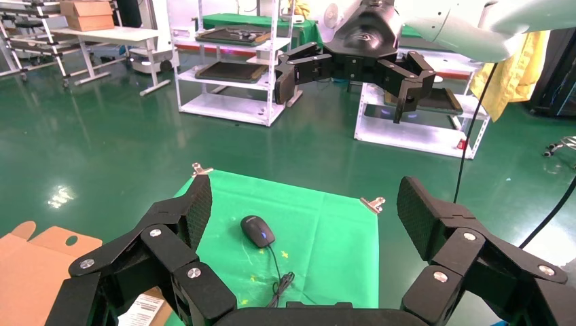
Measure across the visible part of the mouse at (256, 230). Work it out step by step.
Actual size ≈ 5.6 cm
Edge pixels: (249, 238), (265, 222)
Size in pixels = √((265 - 249)² + (238 - 222)²) = 23 px
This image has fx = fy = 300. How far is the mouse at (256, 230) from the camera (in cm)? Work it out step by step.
Distance = focal length · actual size / size in pixels = 300 · 5.6 / 23 = 73.0 cm
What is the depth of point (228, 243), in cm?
74.2
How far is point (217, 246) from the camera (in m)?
0.733
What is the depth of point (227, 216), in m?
0.824
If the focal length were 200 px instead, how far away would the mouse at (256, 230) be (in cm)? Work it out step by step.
Distance = focal length · actual size / size in pixels = 200 · 5.6 / 23 = 48.7 cm
